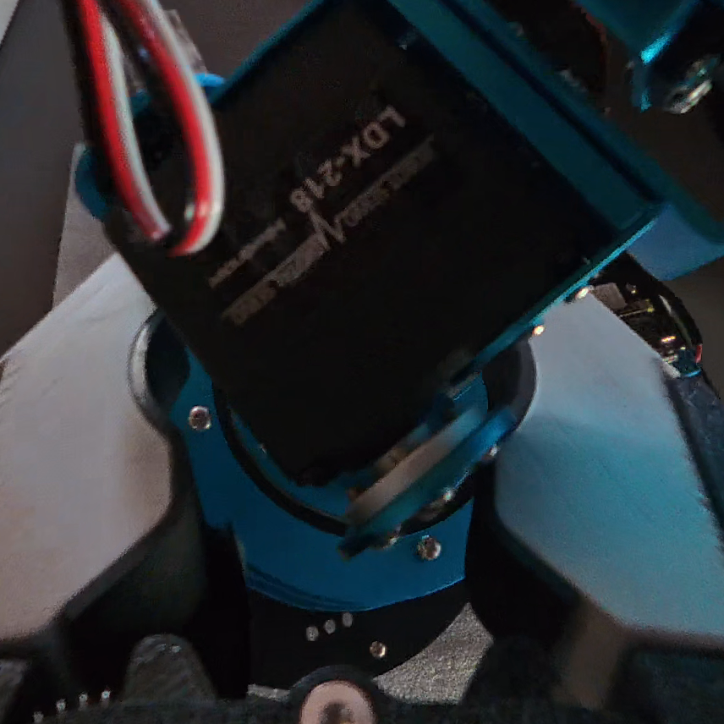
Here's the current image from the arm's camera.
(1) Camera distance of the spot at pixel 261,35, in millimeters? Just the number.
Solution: 372
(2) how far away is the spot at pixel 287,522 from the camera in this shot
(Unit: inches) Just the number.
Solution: 7
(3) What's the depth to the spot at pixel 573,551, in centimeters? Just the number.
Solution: 7
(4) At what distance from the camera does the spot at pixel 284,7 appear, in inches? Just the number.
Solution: 15
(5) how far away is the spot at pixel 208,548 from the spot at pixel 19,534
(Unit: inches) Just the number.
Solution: 4
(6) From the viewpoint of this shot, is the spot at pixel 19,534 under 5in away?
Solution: yes
